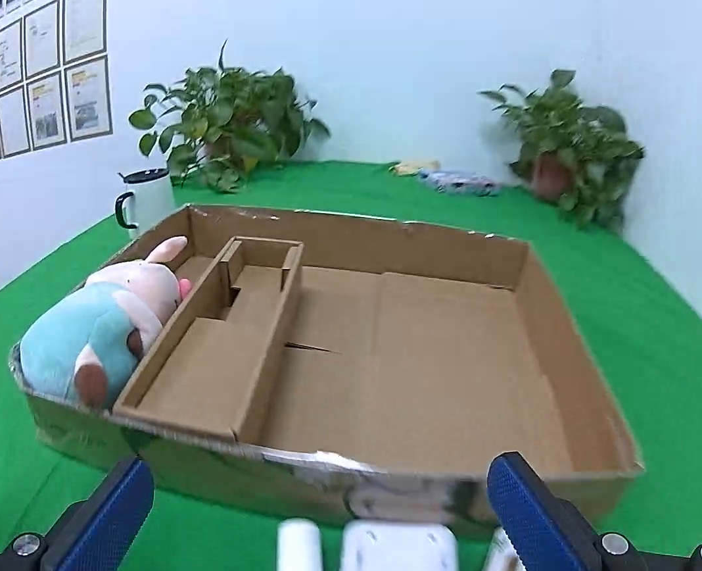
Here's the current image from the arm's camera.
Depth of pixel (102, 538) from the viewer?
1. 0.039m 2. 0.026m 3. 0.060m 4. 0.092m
3.
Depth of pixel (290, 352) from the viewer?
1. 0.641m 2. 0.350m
2.
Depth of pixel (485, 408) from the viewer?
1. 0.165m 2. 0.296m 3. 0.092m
2.
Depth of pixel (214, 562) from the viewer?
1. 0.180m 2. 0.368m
1.
